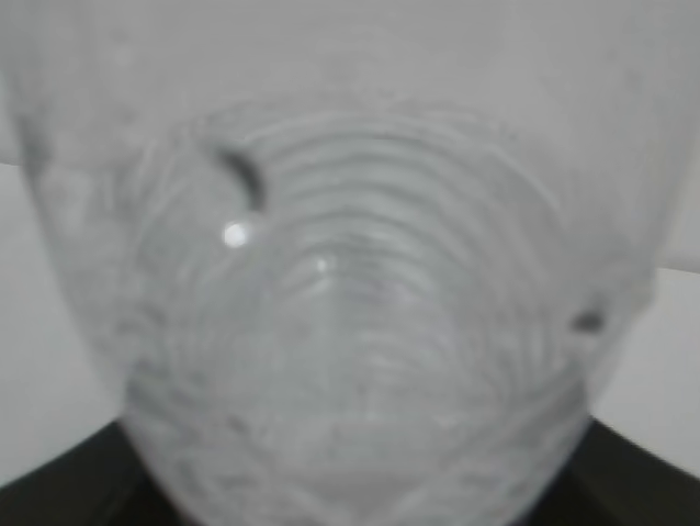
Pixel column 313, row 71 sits 41.1 centimeters from the camera.
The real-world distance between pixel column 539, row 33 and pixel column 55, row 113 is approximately 40.7 centimeters.
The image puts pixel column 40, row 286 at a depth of 39.7 centimeters.
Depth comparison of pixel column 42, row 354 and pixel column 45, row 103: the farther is pixel column 45, row 103.
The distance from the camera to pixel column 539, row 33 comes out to 35.6 centimeters.
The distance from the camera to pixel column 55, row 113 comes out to 47.8 centimeters.
